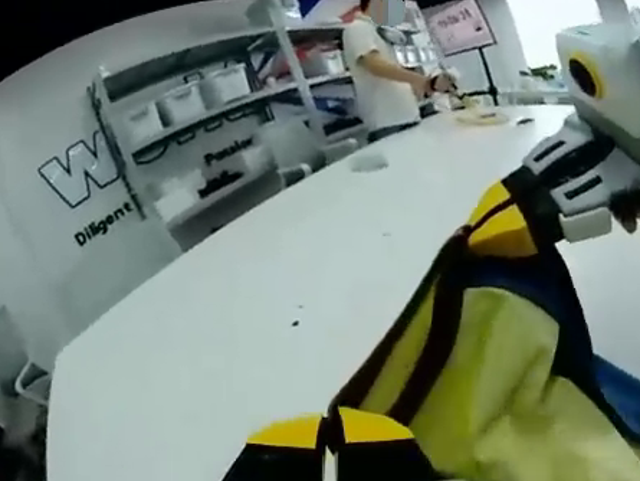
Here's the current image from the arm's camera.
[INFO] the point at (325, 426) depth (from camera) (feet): 0.3
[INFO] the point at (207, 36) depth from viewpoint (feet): 7.8
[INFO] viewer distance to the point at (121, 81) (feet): 5.4
